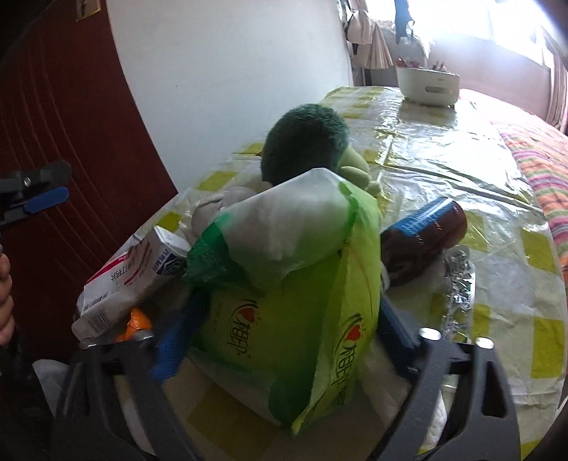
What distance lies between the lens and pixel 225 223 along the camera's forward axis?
0.296 feet

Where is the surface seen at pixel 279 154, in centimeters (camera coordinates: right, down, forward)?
(-0.5, -6.5, 17.3)

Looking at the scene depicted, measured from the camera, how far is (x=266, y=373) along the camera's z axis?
0.280 feet

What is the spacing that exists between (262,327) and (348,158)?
14.9 cm

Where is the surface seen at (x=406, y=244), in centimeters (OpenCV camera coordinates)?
(7.8, 0.8, 12.5)

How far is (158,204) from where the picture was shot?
0.35 metres

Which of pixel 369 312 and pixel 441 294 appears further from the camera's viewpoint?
pixel 441 294

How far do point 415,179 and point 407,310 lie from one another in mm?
175

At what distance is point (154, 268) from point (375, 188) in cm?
21.0

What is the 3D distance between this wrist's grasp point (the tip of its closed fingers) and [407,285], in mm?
91

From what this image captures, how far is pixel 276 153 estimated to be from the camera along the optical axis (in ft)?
0.58

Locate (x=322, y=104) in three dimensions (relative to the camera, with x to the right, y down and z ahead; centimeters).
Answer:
(11.7, -40.0, 58.7)

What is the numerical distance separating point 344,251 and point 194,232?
17.0 centimetres

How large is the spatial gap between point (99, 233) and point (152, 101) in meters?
0.34

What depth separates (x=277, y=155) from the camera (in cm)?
17.4

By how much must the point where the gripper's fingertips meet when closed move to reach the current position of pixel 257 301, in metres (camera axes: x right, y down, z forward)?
(-0.013, -0.007, -0.038)

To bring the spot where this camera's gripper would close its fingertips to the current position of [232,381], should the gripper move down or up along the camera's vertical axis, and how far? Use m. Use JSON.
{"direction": "down", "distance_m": 0.043}

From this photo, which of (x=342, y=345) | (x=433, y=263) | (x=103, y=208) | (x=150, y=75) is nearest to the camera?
(x=342, y=345)

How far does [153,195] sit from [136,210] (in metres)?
0.04

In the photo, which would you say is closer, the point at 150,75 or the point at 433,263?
the point at 433,263

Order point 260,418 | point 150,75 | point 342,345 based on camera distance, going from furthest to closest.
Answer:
1. point 150,75
2. point 260,418
3. point 342,345

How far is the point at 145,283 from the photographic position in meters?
0.14

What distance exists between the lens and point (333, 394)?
73 millimetres

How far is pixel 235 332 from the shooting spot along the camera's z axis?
93 millimetres

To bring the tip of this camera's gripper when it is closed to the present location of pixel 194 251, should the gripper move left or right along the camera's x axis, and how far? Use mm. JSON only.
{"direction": "left", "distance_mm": 44}

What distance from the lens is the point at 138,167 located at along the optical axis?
0.968 feet

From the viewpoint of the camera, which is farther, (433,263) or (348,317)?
(433,263)
